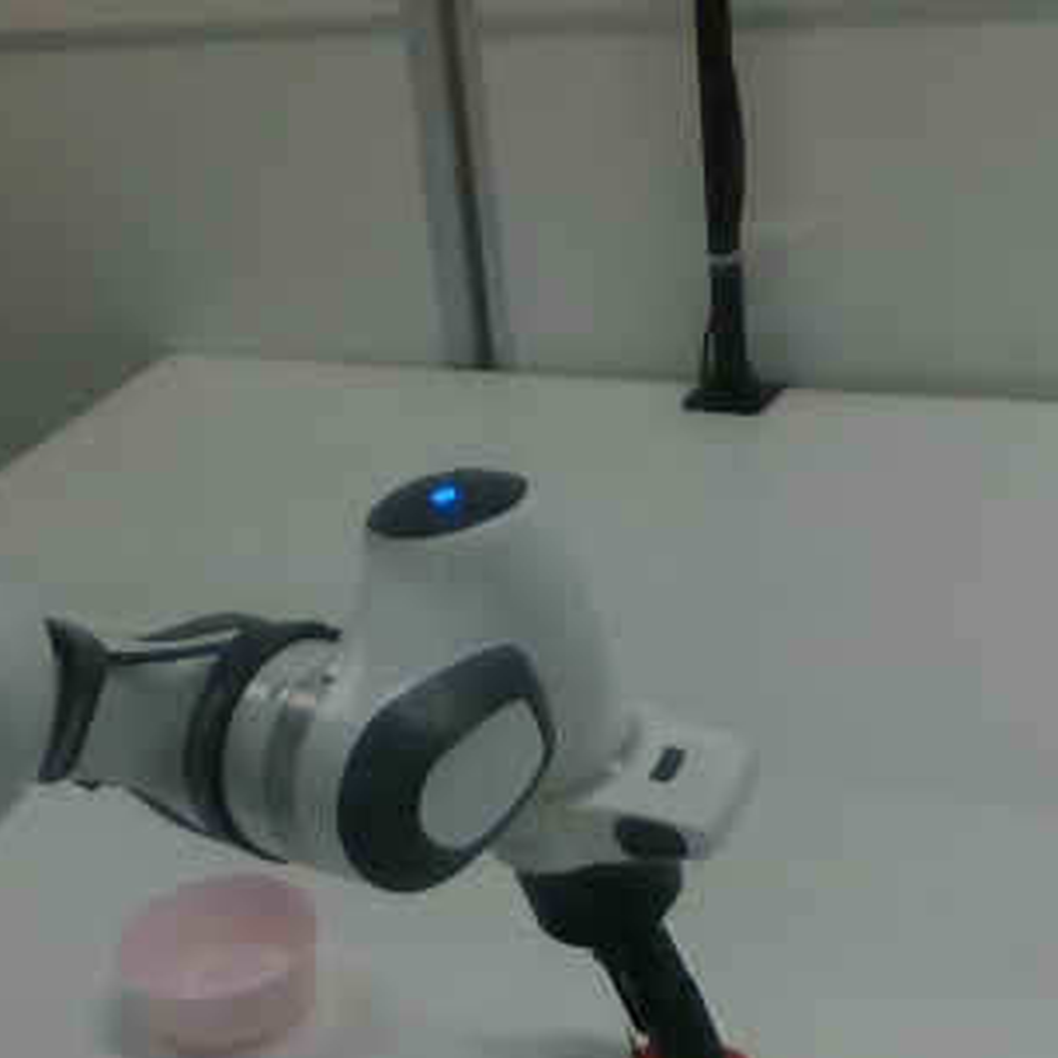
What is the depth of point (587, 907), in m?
0.962
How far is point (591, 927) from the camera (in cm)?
97.0
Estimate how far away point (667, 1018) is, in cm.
96.4
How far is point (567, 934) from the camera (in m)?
0.980
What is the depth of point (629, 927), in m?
0.971
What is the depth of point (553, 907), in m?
0.970
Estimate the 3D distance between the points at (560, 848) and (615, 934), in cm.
6.3
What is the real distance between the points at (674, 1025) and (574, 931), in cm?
6.3
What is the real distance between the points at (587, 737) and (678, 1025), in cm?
15.0
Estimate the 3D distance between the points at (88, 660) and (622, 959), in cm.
29.4
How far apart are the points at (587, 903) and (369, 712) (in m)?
0.183
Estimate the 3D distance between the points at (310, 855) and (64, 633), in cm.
13.3
